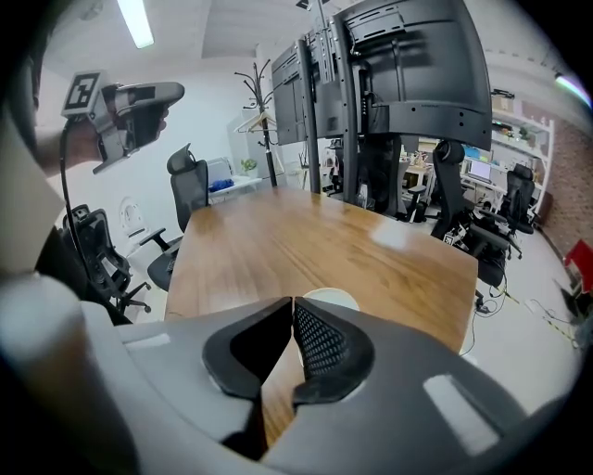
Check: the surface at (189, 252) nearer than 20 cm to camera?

no

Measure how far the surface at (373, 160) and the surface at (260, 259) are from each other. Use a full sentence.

The distance from the surface at (373, 160) to the surface at (260, 259) is 97 cm.

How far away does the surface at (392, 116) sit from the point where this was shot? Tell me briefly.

The depth of the surface at (392, 116) is 32 cm.

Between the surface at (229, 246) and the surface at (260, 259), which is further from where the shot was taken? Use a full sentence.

Of the two, the surface at (260, 259) and the surface at (229, 246), the farther is the surface at (229, 246).

